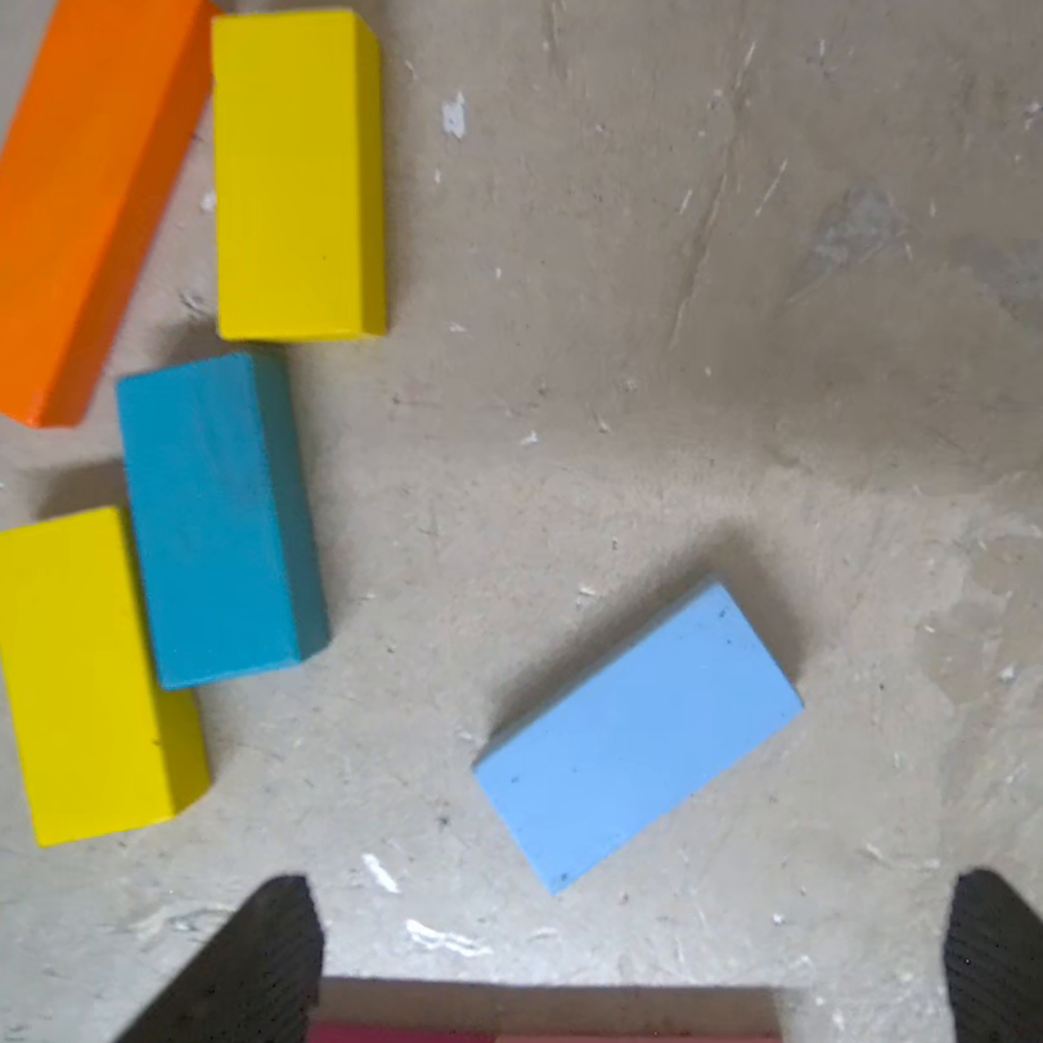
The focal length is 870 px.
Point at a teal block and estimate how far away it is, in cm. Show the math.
Location: (220, 515)
Edge pixels: (133, 532), (308, 503)
Size in pixels = sqrt((308 - 133)**2 + (532 - 503)**2) = 177 px
Physical size ~ 3.4 cm
Distance = focal length * physical size / size in pixels = 870 * 3.4 / 177 = 16.7 cm
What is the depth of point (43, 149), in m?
0.18
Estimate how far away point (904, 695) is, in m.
0.18
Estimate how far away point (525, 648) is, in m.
0.18
